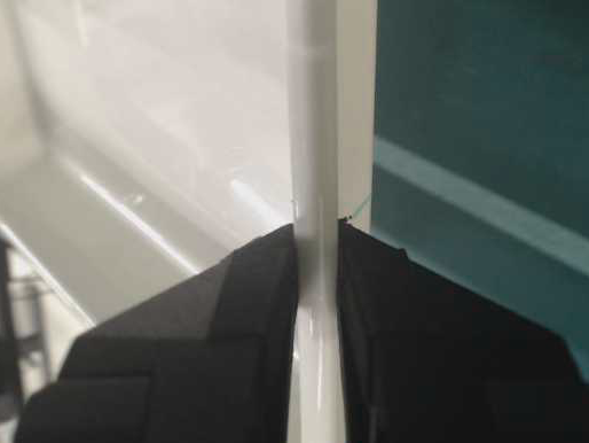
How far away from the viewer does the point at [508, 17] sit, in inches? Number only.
9.4
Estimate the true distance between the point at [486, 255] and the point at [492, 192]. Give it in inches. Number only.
1.0
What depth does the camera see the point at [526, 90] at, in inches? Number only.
9.5
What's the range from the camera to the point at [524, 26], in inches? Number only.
9.3
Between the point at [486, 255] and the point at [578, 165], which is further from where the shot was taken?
point at [486, 255]
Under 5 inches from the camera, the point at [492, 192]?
no
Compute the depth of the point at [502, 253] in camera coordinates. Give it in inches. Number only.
10.6
